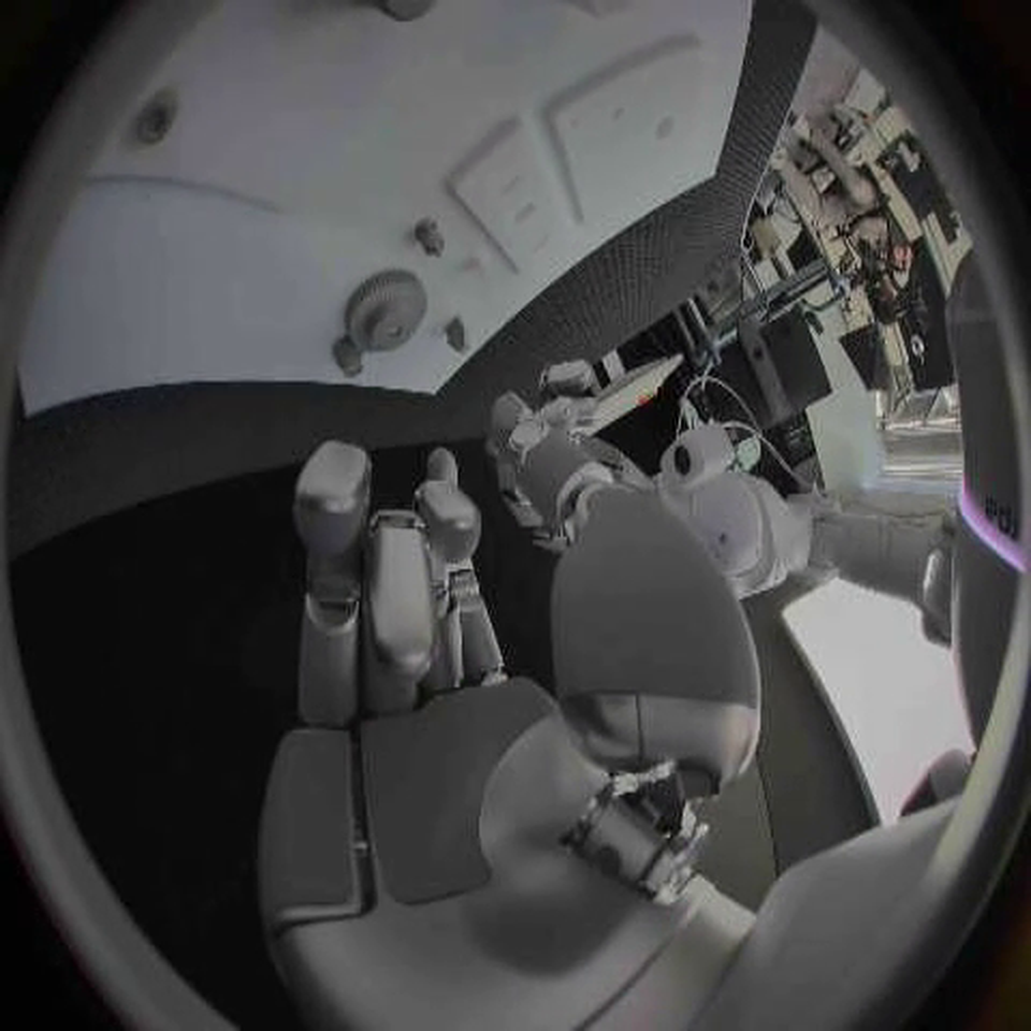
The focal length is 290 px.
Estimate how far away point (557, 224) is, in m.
0.183
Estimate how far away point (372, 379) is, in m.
0.251
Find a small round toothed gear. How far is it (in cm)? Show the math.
Location: (385, 312)
Endpoints: (386, 271), (386, 349)
Span in pixels = 349 - 271 = 78 px
Real span ≈ 4.5 cm
Depth = focal length × real span / span in pixels = 290 × 4.5 / 78 = 16.7 cm
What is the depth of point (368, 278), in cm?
14.8
